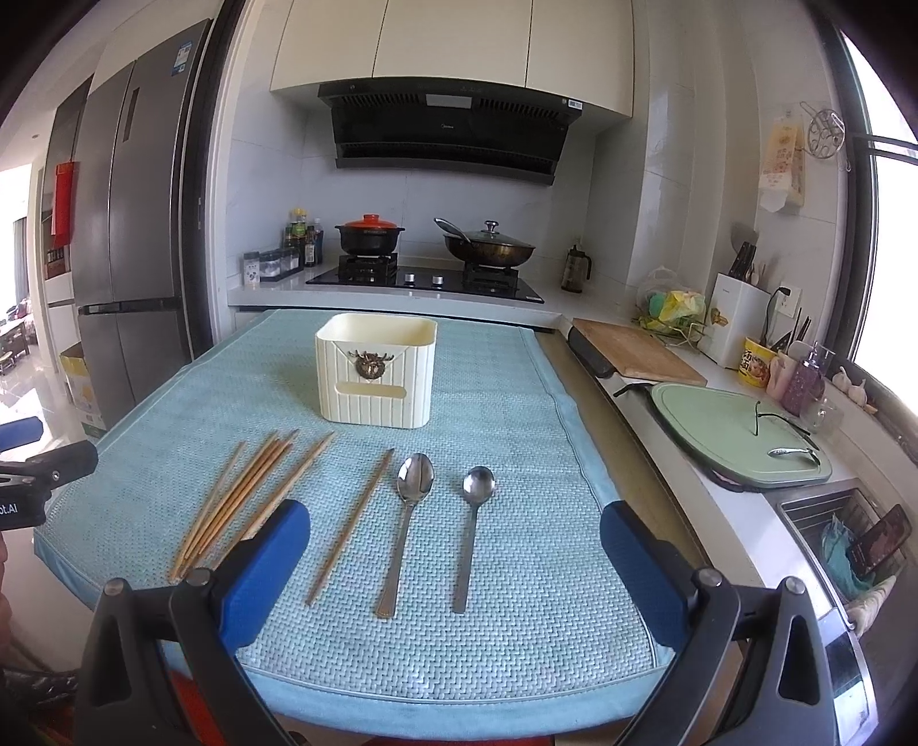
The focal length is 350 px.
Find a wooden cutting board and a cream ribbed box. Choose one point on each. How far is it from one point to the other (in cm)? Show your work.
Wooden cutting board: at (636, 353), depth ≈ 66.1 cm
Cream ribbed box: at (374, 361), depth ≈ 44.0 cm
Offset in the image plane ≈ 48.3 cm
Depth offset = 66.1 - 44.0 = 22.1 cm
Straight-line distance = √(offset in the image plane² + depth offset²) = √(48.3² + 22.1²) = 53.1 cm
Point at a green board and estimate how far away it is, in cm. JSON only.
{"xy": [715, 423], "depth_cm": 43.5}
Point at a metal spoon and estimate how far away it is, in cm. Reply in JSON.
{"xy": [416, 475], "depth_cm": 38.5}
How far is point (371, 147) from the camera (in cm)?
110.3
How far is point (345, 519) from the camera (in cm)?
34.0
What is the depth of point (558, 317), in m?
0.956
